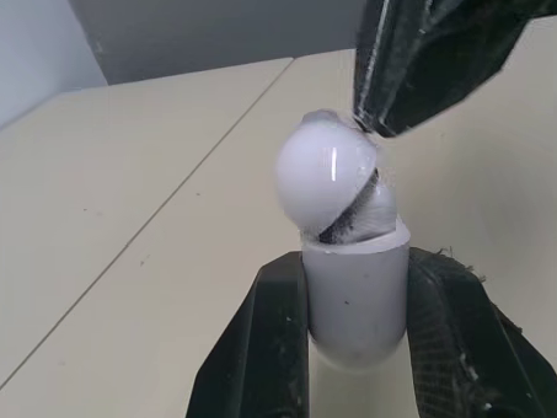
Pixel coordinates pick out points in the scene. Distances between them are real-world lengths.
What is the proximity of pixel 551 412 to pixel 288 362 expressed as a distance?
34 millimetres

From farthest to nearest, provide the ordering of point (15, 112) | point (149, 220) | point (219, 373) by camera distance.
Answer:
point (15, 112) > point (149, 220) > point (219, 373)

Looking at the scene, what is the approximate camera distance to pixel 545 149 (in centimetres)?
28.3

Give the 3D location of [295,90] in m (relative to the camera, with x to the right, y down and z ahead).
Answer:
(0.018, -0.120, 0.499)

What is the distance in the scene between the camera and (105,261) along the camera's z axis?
319 millimetres

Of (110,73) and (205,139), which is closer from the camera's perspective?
(205,139)

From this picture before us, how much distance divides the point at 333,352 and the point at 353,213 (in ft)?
0.084

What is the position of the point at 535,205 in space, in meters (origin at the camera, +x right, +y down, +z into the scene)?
(0.134, -0.002, 0.243)

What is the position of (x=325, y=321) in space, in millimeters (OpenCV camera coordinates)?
(8, 19, 83)

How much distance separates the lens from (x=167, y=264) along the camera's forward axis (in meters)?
0.295

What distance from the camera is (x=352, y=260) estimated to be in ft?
0.252

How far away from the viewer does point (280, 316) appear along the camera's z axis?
70 millimetres

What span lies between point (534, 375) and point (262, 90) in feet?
1.615

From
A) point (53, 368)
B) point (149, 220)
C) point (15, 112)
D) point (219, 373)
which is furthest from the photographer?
point (15, 112)

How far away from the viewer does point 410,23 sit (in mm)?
78

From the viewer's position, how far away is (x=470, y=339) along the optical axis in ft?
0.210

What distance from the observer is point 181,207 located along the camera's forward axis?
1.152 ft

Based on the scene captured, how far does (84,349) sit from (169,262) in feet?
0.224

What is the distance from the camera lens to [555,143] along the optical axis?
28.6 cm

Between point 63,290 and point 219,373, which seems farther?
point 63,290

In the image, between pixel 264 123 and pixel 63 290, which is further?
pixel 264 123

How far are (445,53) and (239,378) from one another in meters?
0.059

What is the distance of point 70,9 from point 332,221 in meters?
0.861
